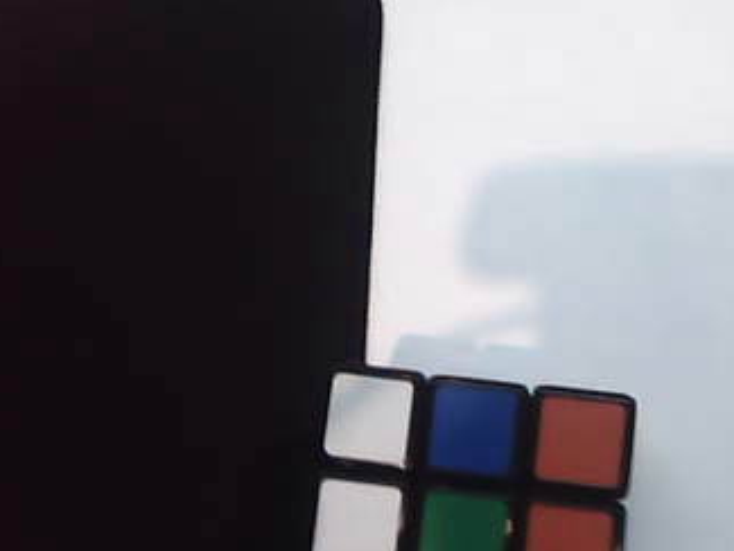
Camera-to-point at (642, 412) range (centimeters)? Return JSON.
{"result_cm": 23.1}
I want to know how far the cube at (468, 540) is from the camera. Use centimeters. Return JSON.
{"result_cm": 17.7}
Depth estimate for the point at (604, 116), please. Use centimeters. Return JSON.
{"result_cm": 24.4}
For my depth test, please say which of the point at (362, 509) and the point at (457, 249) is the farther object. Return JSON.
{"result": "point at (457, 249)"}
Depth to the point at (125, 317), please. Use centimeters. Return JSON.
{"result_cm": 25.6}
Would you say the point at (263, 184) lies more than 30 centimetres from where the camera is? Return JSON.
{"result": false}
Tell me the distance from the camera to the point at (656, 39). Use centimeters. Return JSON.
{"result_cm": 24.5}
